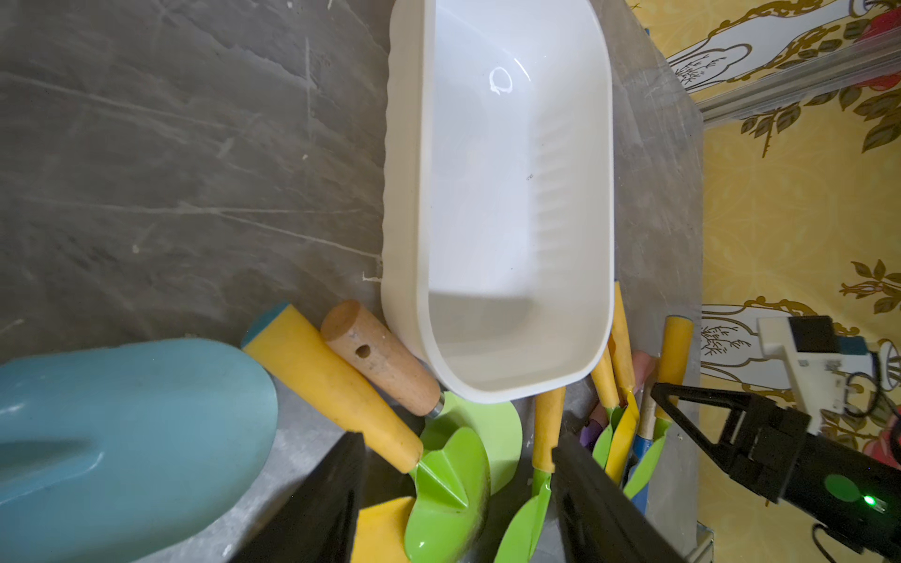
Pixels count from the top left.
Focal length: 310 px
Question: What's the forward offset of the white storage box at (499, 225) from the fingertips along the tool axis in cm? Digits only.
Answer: 17.1

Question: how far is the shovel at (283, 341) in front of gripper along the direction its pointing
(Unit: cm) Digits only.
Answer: 4.4

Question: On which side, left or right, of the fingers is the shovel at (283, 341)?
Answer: left

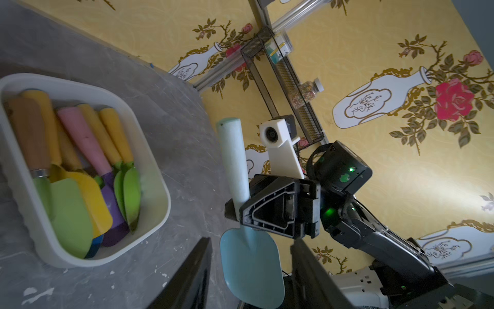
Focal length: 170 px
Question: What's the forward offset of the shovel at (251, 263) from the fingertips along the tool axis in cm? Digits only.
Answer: 5.6

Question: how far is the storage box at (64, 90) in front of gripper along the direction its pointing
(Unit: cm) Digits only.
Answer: 20.0

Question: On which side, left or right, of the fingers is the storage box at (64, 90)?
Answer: left

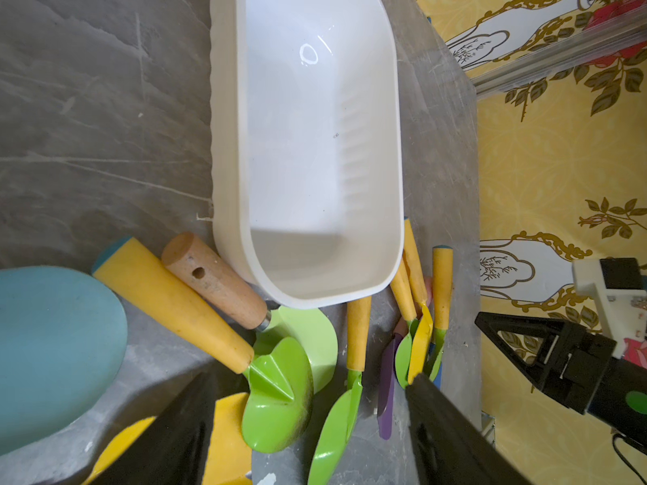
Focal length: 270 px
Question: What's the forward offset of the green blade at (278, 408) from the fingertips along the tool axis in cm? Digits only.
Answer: 5.6

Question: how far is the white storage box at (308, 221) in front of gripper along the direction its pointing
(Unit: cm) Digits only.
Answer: 16.6

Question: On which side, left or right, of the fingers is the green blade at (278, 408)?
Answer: left

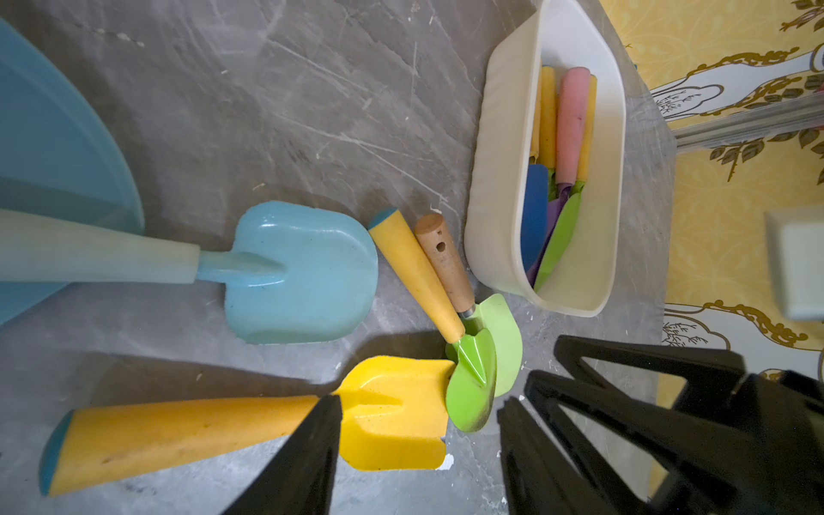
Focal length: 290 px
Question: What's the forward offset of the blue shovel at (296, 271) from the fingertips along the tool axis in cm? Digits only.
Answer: 8.6

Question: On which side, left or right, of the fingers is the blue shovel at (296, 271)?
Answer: left

